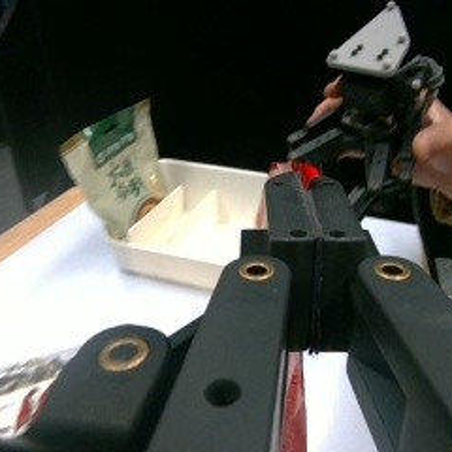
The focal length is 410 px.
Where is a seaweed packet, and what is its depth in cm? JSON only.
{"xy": [110, 155], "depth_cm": 45.3}
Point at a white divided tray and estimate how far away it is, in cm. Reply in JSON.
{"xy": [162, 251], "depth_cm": 44.4}
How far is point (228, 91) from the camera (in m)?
1.087
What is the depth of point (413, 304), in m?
0.067
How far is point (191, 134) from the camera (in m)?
1.190
